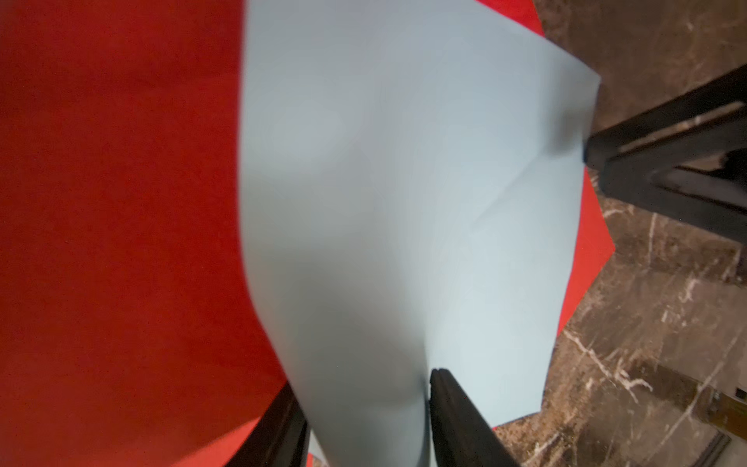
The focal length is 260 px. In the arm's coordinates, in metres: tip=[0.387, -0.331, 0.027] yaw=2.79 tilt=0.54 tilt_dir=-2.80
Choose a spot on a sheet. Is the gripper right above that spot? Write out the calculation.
Sheet: at (473, 201)
Spot straight below the gripper: (358, 363)
Gap right in the image ≈ 0.047 m
Gap up in the image ≈ 0.060 m
Image right, in the arm's axes = (cos(yaw), sin(yaw)) = (cos(2.79), sin(2.79)) = (-0.939, 0.344)
Image up, in the arm's axes = (-sin(yaw), cos(yaw)) = (-0.344, -0.939)
Move = gap right × image right + gap up × image up = 0.047 × (-0.939, 0.344) + 0.060 × (-0.344, -0.939) = (-0.065, -0.040) m
Goal = tip + move = (0.387, -0.331) + (-0.065, -0.040) = (0.322, -0.371) m
Length of the move = √((-0.065)² + (-0.040)²) = 0.076 m
Lined up (within 0.02 m)? 0.076 ≥ 0.02, so no
